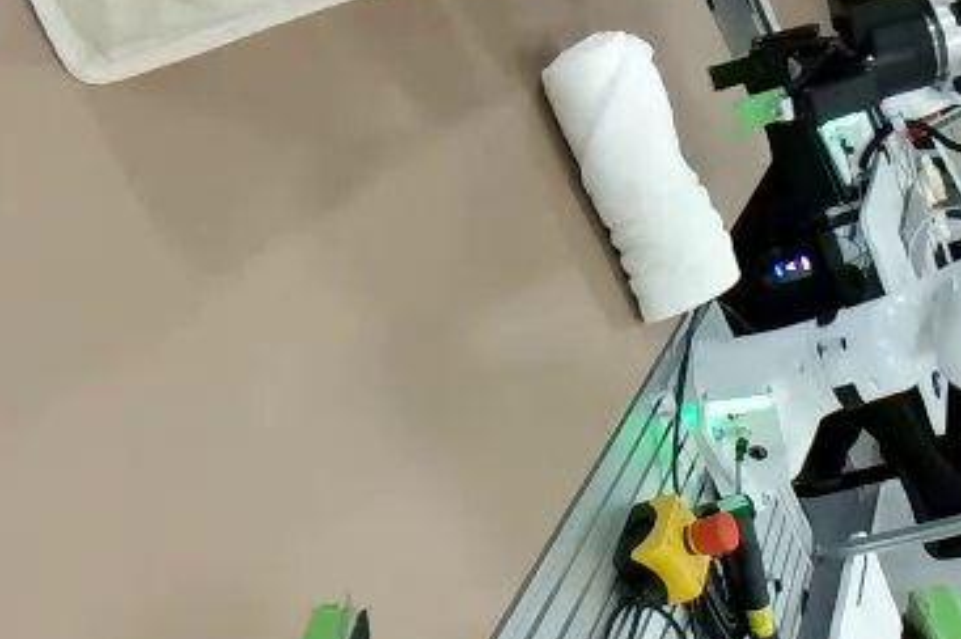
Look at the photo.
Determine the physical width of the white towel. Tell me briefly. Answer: The white towel: about 0.073 meters.
